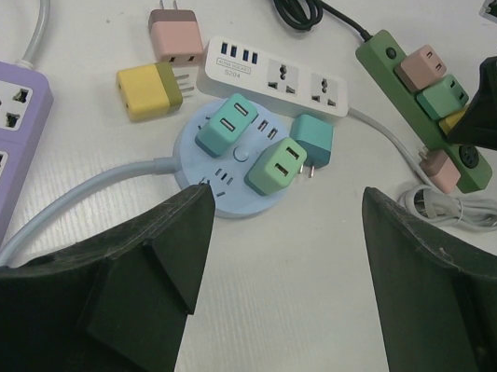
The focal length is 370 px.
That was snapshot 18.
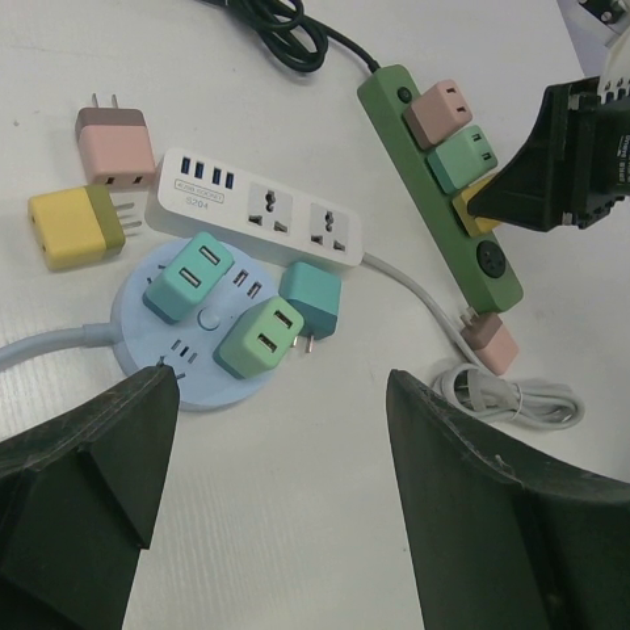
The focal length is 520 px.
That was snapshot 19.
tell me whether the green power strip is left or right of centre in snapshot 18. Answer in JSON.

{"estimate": "right"}

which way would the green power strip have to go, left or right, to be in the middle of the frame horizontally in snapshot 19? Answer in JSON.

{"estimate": "left"}

